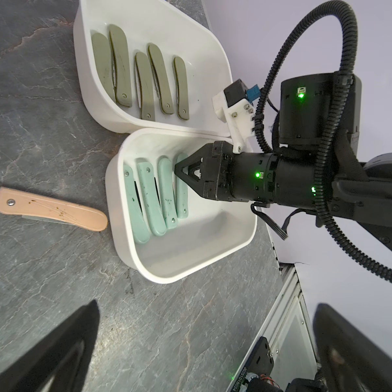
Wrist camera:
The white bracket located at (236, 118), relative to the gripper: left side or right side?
right
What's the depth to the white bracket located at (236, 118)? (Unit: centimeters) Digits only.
24.3
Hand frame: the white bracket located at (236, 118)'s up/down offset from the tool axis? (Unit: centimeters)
up 4.7
